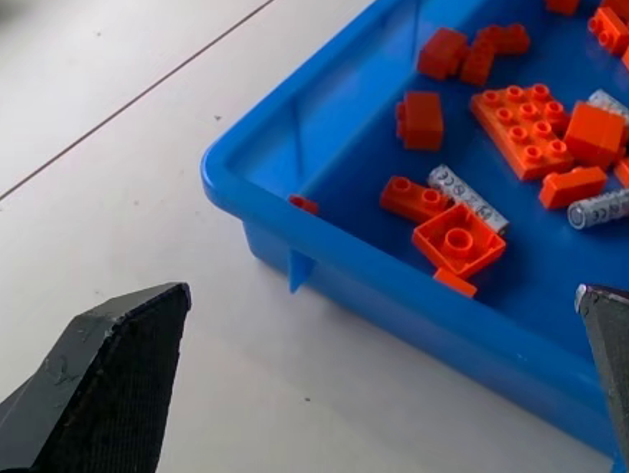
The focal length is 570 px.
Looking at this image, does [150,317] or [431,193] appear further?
[431,193]

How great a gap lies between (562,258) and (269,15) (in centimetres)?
22.4

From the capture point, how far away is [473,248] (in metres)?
0.25

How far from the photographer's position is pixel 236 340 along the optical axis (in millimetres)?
227

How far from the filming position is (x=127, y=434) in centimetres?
7.3

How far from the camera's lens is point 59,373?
0.218ft

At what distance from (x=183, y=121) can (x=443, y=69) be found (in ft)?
0.47

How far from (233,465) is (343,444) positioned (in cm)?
4.0

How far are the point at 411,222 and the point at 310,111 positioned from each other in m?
0.07

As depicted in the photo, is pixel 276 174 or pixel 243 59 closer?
pixel 276 174

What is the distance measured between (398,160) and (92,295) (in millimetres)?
155

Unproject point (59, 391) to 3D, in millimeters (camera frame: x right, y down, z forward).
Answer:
(-29, 17, 64)

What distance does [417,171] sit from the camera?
0.923ft

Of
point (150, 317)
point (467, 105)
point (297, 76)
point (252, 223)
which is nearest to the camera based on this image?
point (150, 317)

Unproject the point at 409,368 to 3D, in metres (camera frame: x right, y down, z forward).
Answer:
(0.038, 0.052, 0.222)

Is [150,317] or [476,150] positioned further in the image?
[476,150]

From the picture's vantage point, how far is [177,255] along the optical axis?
0.25 meters

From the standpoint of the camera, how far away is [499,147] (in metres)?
0.29

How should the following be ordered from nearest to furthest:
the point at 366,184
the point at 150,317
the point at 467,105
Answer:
1. the point at 150,317
2. the point at 366,184
3. the point at 467,105

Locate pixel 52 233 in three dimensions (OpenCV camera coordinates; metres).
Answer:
(-0.114, -0.001, 0.251)

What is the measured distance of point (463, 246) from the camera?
249 mm

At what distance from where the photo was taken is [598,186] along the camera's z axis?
0.27 m
